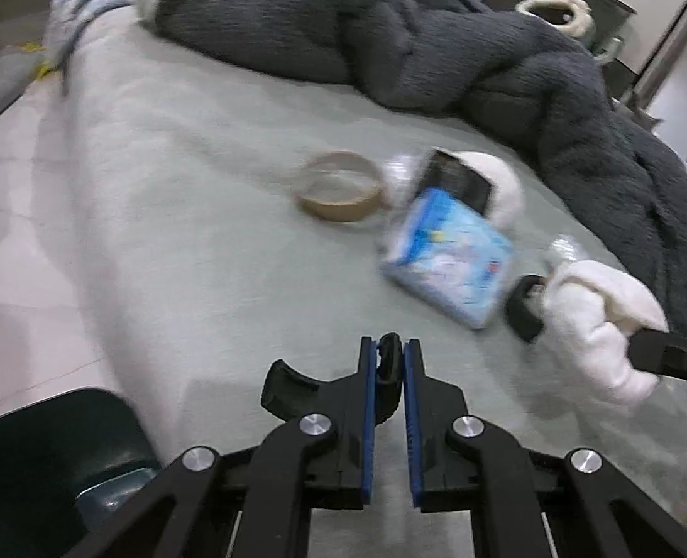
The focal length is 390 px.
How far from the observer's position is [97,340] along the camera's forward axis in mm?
264

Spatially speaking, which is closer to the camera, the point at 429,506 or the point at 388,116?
the point at 429,506

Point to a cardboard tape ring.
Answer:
(338,195)

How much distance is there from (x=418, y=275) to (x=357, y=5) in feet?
0.920

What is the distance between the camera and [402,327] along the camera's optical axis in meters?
0.208

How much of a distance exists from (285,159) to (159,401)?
0.183 metres

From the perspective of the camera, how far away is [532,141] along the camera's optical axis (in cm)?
40.5

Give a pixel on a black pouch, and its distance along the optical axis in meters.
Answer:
(459,179), 0.229 meters

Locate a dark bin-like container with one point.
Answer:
(48,471)

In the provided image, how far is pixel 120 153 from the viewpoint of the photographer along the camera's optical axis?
0.249 m

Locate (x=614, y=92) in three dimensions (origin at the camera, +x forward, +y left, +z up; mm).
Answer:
(1520, -1438, 996)

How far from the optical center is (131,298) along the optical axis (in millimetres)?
204

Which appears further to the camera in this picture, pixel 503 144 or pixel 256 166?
pixel 503 144

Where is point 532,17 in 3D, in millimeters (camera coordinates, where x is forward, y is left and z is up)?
(355, -225, 323)

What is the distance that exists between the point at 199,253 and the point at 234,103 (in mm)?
164

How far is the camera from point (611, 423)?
0.655 ft

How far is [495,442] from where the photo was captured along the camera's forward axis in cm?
7.2

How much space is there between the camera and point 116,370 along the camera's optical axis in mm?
232

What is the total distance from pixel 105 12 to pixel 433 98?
51.4cm

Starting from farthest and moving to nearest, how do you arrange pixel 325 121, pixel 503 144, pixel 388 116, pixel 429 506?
pixel 503 144
pixel 388 116
pixel 325 121
pixel 429 506

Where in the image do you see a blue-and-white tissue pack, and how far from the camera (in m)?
(447, 264), 0.209 m
